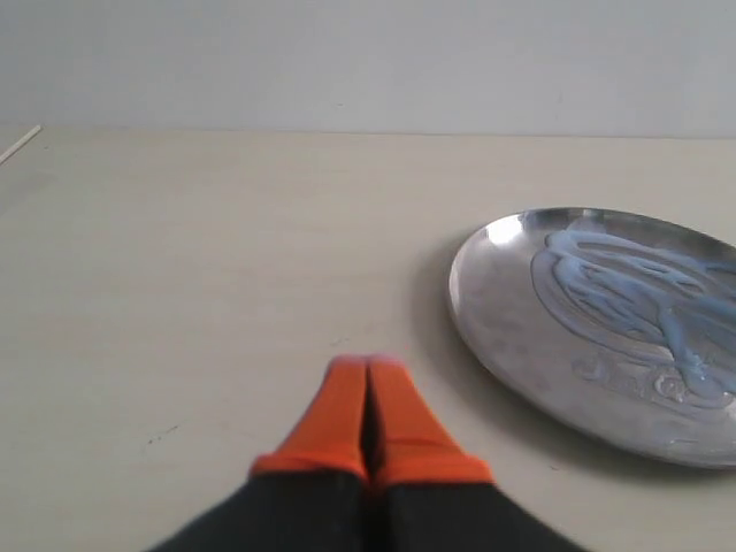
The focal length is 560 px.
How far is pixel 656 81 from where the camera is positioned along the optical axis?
0.63 metres

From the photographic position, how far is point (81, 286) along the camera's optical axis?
1.352ft

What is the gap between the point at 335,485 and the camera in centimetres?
7.2

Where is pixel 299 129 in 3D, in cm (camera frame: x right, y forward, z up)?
(-7.7, 65.5, 14.0)

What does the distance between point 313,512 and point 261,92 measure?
61.1 centimetres

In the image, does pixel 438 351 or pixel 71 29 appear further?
pixel 71 29

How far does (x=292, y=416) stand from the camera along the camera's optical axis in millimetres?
320

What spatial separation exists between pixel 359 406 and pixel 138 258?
1.274 ft

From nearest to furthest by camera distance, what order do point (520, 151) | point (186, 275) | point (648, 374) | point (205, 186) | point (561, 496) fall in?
point (561, 496) < point (648, 374) < point (186, 275) < point (205, 186) < point (520, 151)

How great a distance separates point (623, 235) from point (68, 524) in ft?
1.43

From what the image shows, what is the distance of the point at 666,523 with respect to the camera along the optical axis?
0.28 m

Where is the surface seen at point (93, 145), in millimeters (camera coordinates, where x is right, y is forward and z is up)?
(-290, 609, 112)

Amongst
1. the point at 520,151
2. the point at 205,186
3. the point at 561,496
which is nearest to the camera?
the point at 561,496

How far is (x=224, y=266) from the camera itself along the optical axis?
436 millimetres

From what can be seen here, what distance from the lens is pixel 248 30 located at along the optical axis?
0.59 meters

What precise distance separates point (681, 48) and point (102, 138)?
2.062 feet

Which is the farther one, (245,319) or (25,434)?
(245,319)

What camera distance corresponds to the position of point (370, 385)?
0.340 feet

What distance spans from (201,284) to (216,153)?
22.7cm

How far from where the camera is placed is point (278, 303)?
401mm

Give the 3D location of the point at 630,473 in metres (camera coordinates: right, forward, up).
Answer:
(0.138, 0.298, -0.116)

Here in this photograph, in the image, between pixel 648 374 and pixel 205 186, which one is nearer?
pixel 648 374

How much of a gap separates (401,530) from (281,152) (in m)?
0.57
